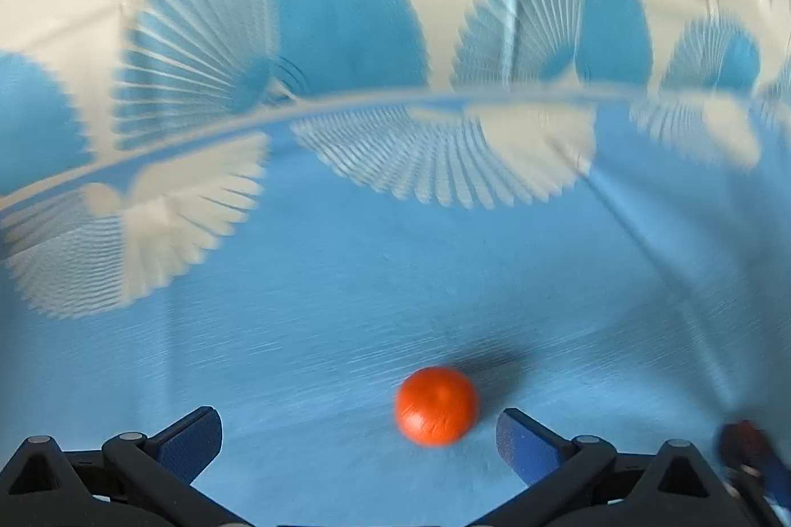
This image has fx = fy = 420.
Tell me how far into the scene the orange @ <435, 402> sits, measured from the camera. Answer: 171 mm
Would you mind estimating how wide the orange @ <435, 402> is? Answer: 36 mm
